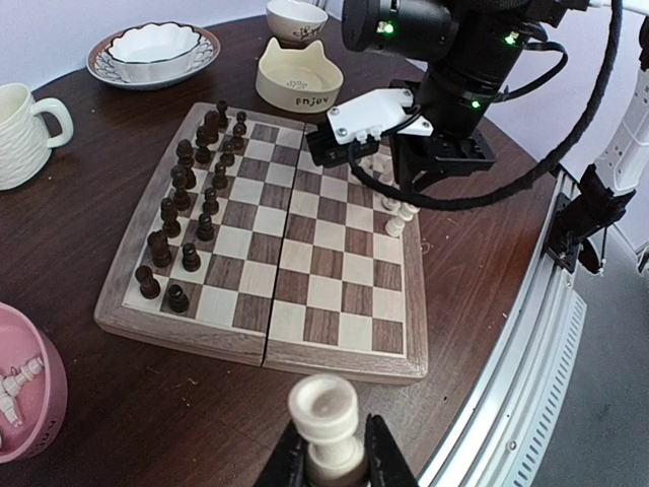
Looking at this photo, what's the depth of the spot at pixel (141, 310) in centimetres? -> 23.8
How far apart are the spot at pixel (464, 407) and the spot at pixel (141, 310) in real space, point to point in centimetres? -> 30.8
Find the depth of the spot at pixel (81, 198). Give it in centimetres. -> 29.2
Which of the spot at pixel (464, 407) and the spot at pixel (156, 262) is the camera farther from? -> spot at pixel (464, 407)
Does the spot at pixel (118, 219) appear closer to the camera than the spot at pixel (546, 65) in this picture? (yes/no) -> Yes.
